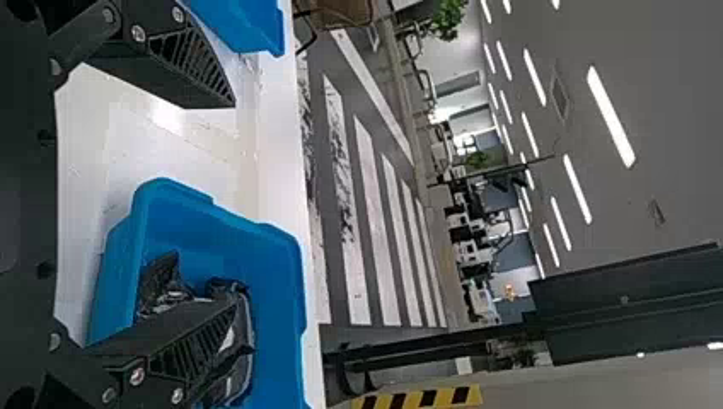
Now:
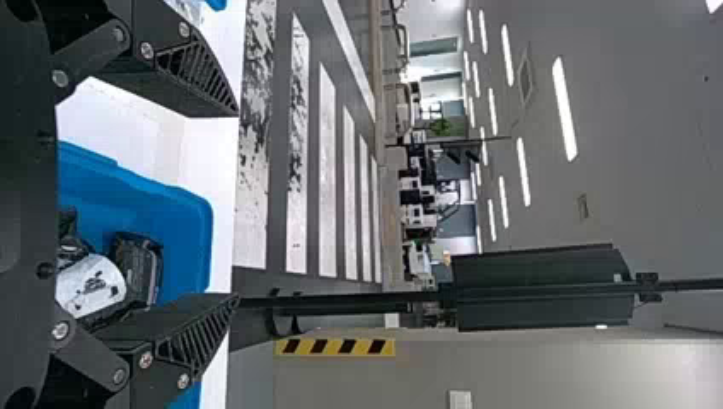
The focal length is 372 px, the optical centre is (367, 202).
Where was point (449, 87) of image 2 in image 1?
[479, 120]
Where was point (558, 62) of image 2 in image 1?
[592, 71]
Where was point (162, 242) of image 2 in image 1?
[249, 284]
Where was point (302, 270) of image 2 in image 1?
[367, 321]
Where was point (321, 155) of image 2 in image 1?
[368, 204]
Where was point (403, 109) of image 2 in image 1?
[438, 149]
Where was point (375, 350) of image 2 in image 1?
[460, 399]
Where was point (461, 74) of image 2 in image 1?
[489, 105]
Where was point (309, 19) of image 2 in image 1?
[337, 77]
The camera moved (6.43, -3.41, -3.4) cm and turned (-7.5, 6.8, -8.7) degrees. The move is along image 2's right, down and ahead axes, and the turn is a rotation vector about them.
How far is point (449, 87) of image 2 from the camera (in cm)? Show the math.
Same point in image 1: (479, 120)
Lens distortion: small
Corrected for the turn = (479, 120) rotated by (7.5, -6.8, 8.7) degrees = (450, 86)
Disparity in x = 450 - 449 = 1 px, too small to triangulate
Depth by eye ≈ 876.1 cm
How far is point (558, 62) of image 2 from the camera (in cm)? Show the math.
Same point in image 1: (592, 71)
Lens distortion: small
Corrected for the turn = (592, 71) rotated by (7.5, -6.8, 8.7) degrees = (565, 57)
Disparity in x = 565 - 558 = 7 px, too small to triangulate
Depth by eye ≈ 449.8 cm
